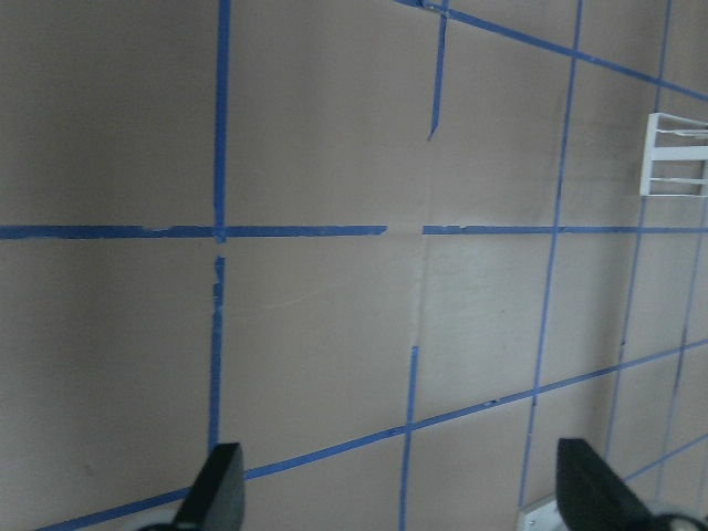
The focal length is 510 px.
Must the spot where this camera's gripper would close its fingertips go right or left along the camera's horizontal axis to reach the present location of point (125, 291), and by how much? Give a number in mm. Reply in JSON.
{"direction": "left", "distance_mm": 197}

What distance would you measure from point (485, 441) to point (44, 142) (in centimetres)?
62.5

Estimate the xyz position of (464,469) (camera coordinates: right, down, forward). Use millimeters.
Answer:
(144, 273, 693)

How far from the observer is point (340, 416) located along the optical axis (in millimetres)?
557

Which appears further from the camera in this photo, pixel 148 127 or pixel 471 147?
pixel 471 147

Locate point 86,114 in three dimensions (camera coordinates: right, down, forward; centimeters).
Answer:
(-19.9, -11.3, 37.7)

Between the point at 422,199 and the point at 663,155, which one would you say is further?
the point at 663,155

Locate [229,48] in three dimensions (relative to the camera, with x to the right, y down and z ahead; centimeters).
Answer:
(-10.7, -18.4, 43.0)

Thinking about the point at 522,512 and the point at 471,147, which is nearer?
the point at 471,147

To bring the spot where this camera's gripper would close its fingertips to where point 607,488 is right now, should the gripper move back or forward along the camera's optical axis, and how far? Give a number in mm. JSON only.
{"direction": "back", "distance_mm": 43}

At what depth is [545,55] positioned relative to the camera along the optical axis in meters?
0.665

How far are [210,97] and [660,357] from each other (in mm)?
968

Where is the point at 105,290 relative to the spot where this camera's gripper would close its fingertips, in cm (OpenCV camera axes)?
(-20.9, -3.9, 24.2)

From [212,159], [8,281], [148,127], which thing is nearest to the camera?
[8,281]

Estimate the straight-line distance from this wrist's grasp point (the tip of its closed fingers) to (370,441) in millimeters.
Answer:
451

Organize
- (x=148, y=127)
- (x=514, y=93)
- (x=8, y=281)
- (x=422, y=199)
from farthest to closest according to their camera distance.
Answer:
(x=514, y=93) → (x=422, y=199) → (x=148, y=127) → (x=8, y=281)

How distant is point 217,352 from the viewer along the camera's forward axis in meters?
0.463

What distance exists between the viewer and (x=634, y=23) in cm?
77.6

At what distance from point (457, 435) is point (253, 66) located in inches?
20.00

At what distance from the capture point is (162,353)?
17.11 inches

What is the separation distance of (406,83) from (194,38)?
224mm

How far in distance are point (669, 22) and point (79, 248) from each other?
0.933 metres

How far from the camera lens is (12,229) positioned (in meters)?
0.361

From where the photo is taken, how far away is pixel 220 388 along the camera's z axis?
1.544 ft

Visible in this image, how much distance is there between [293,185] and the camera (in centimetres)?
48.3

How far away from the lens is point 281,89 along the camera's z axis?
46.2cm

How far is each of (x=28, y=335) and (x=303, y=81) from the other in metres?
0.309
